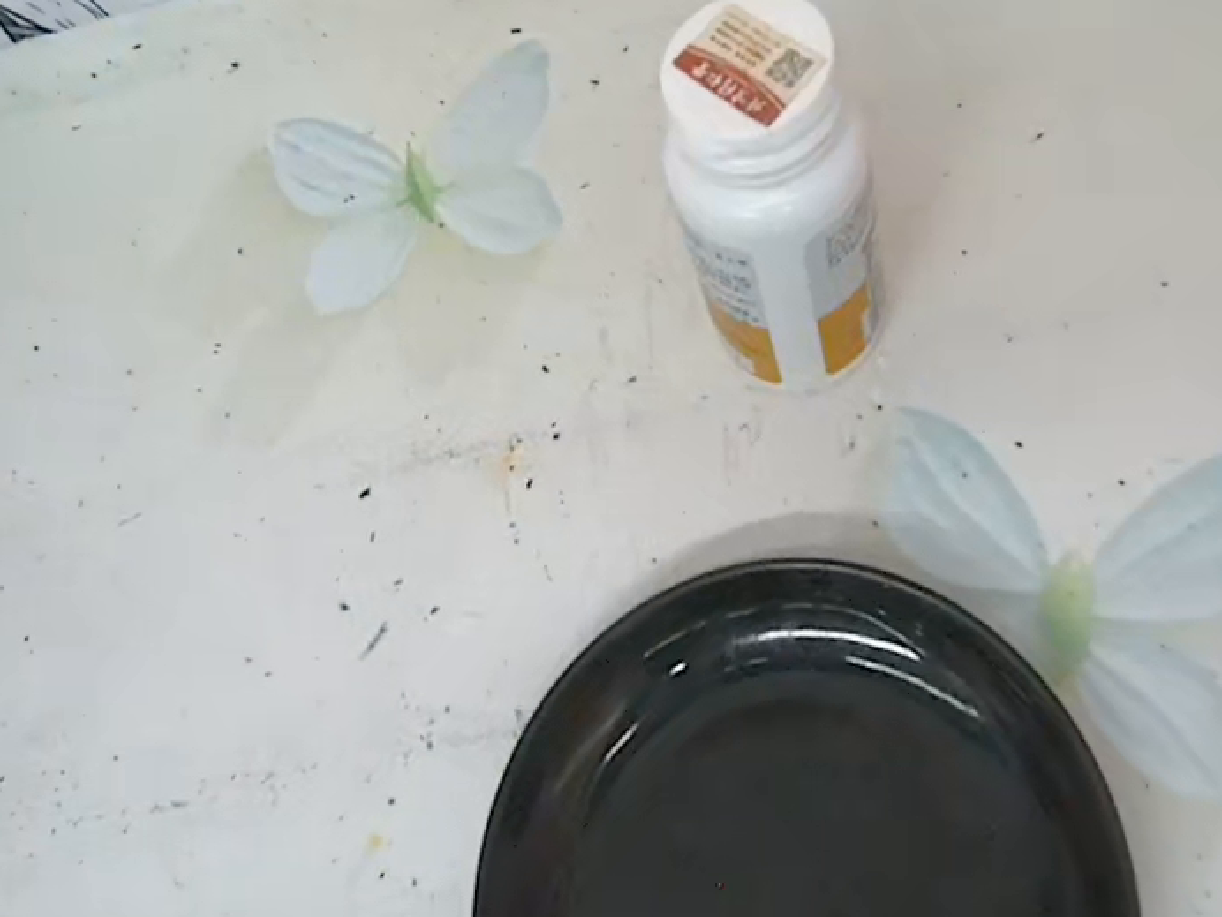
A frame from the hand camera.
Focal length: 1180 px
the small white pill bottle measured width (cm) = 4.5
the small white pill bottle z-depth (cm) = 26.0
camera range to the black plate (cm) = 28.2
